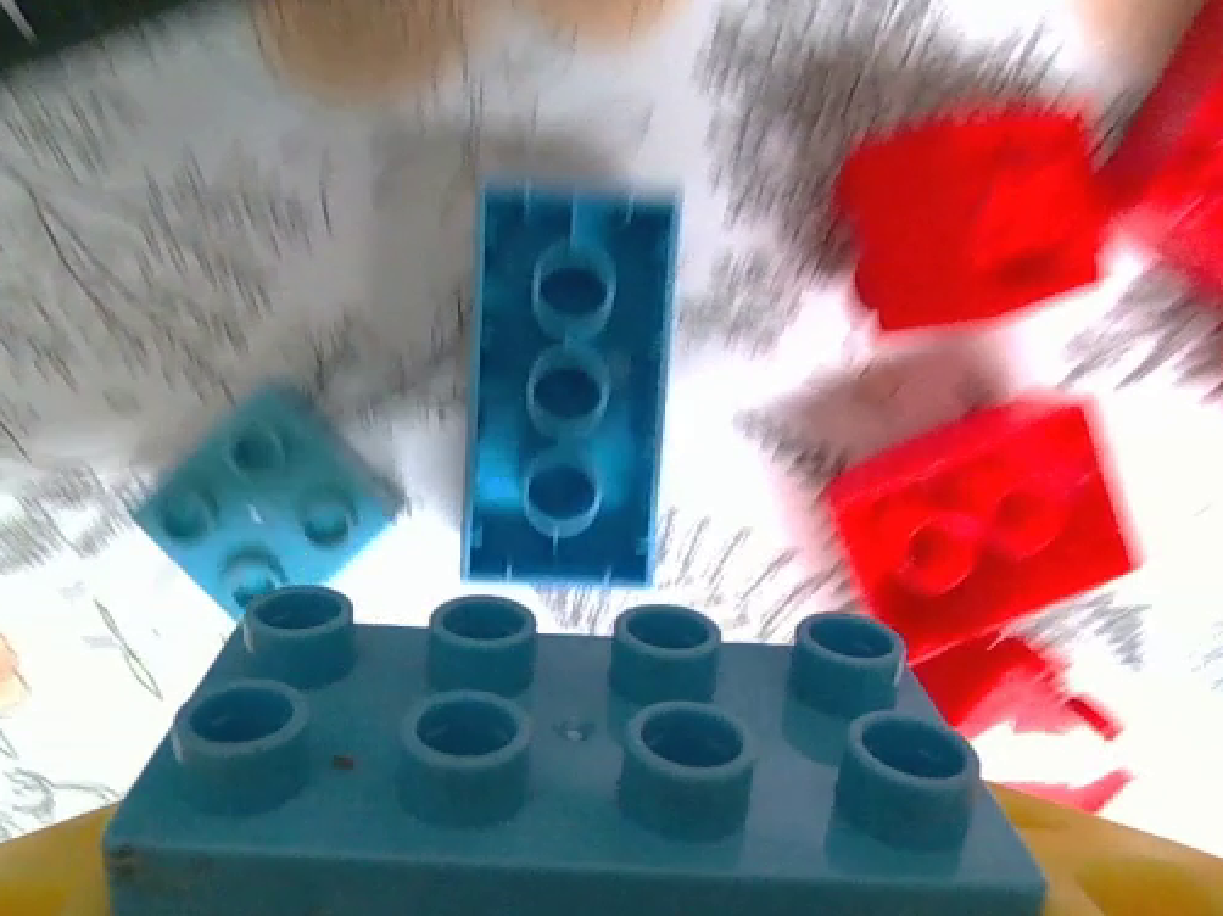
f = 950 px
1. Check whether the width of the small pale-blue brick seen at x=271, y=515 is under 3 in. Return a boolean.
true
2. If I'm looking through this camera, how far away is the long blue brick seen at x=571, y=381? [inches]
about 6.0 in
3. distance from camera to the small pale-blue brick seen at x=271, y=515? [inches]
about 6.1 in
